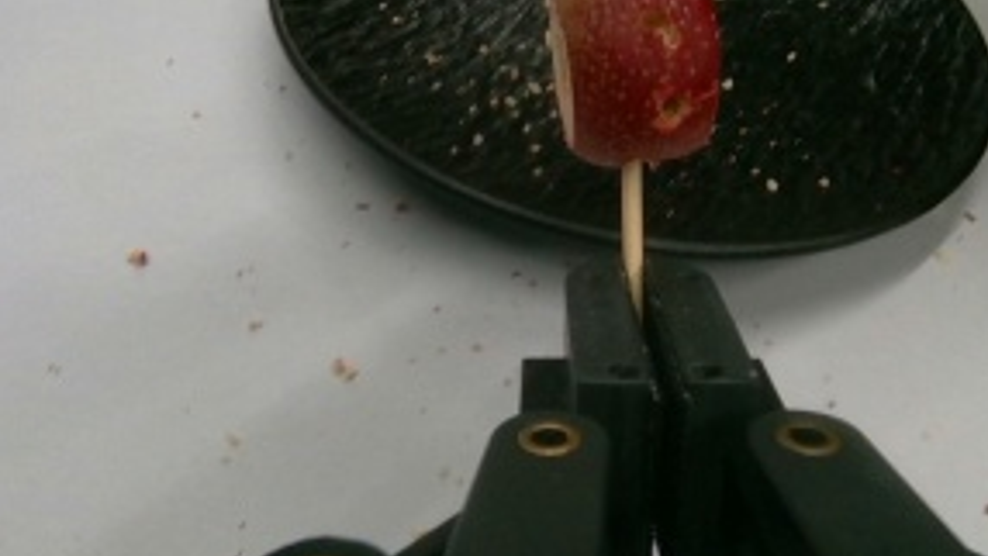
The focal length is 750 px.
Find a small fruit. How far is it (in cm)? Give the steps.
Pixel: (630, 8)
Edge pixels: (555, 58), (716, 45)
Size in pixels = sqrt((716 - 555)^2 + (58 - 45)^2) = 162 px
True size: about 2.1 cm
Distance = focal length * true size / size in pixels = 750 * 2.1 / 162 = 9.7 cm
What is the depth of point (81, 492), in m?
0.134
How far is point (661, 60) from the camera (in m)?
0.093
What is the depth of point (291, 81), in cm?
20.7
